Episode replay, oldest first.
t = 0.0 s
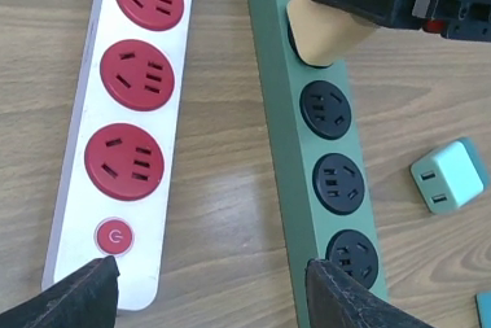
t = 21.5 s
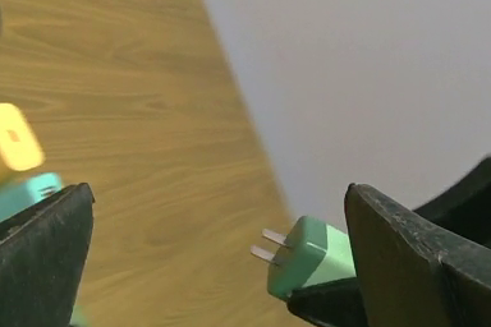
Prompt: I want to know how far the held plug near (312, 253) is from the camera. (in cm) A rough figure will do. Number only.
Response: 24

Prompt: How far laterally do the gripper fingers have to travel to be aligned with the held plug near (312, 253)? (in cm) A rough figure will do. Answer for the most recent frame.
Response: 4 to the right

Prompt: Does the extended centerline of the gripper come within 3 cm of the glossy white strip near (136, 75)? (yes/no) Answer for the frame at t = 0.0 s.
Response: No

